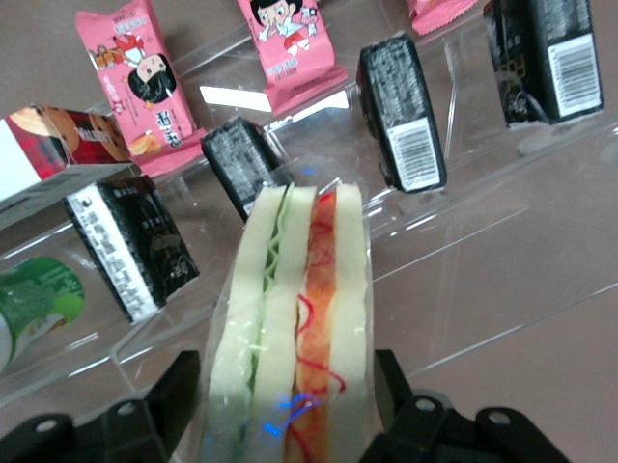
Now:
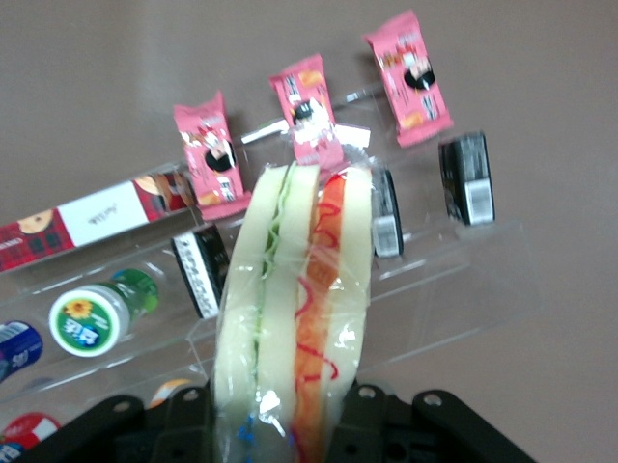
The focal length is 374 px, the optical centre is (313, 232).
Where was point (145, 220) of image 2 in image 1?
[36, 180]
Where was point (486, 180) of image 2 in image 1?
[586, 37]
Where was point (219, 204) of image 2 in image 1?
[161, 153]
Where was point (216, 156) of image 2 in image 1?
[146, 79]
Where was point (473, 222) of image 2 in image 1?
[565, 114]
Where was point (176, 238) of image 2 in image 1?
[71, 197]
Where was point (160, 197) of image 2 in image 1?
[55, 140]
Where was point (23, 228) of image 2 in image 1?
out of view
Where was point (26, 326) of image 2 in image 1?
out of view
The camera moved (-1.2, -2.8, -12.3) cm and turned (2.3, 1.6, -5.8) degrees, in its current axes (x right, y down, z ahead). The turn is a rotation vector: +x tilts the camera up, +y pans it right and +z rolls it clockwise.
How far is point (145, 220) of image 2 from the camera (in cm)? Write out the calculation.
Match in image 1: (36, 180)
Lens distortion: small
With the camera's turn undone = (36, 180) rotated by (-2.3, -1.6, 5.8) degrees = (27, 166)
Parallax in x = 27 − 145 = -118 px
Pixels from centre = 27 − 313 = -286 px
Depth = (focal length × move right − pixels from centre × move ahead) ÷ parallax = (374 × (-1.2) − (-286) × (-12.3)) ÷ (-118) = (-448.8 − 3517.8) ÷ (-118) = -3966.6 ÷ (-118) = 33.6 cm
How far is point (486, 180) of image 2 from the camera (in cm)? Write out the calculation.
Match in image 1: (586, 37)
Lens distortion: small
With the camera's turn undone = (586, 37) rotated by (-2.3, -1.6, 5.8) degrees = (582, 86)
Parallax in x = 582 − 486 = 96 px
Pixels from centre = 582 − 313 = 269 px
Depth = (focal length × move right − pixels from centre × move ahead) ÷ parallax = (374 × (-1.2) − 269 × (-12.3)) ÷ 96 = (-448.8 − (-3308.7)) ÷ 96 = 2859.9 ÷ 96 = 29.8 cm
